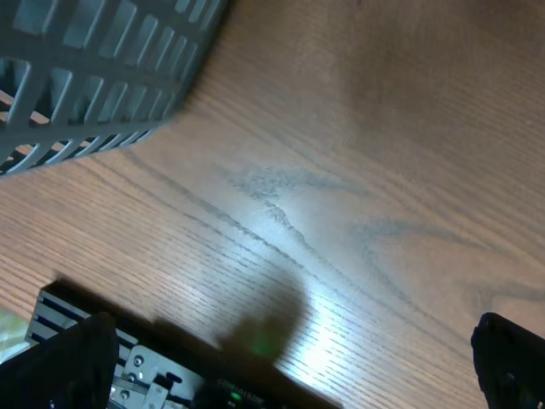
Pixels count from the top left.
up or down in the picture so the gripper points at the dark grid basket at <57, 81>
up

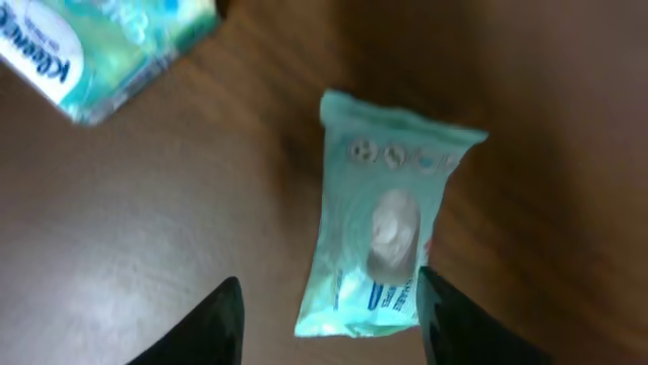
up or down in the picture so the gripper points at the teal packet at <395, 152>
up

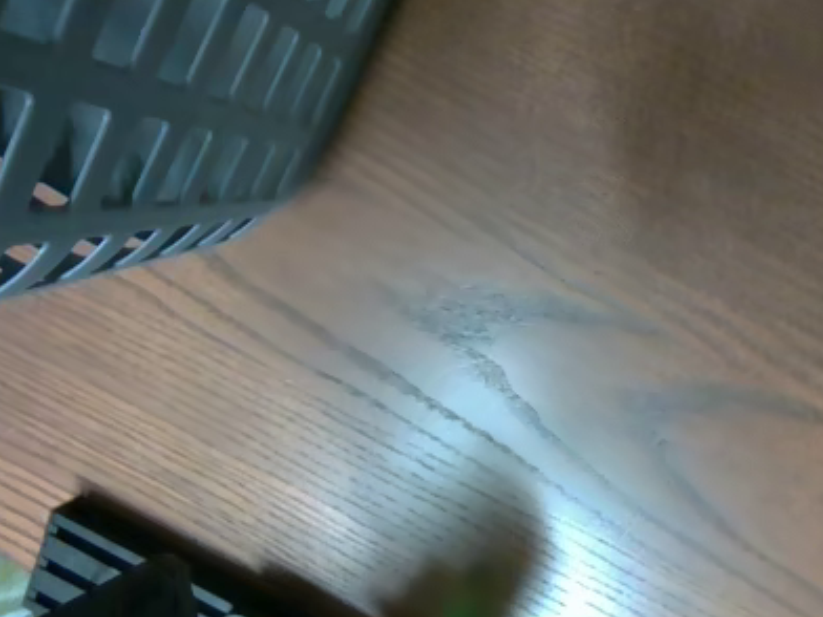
up or down in the picture so the gripper points at the dark grid basket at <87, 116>
up

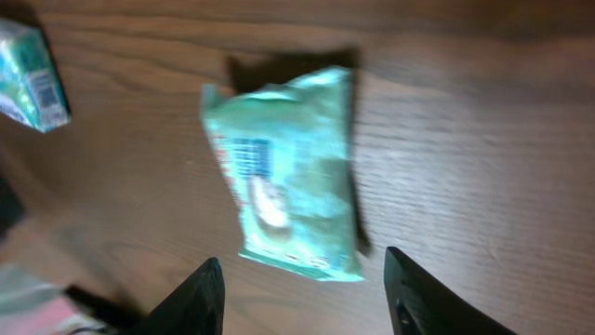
up or down in the picture so the gripper points at the teal packet at <277, 128>
up

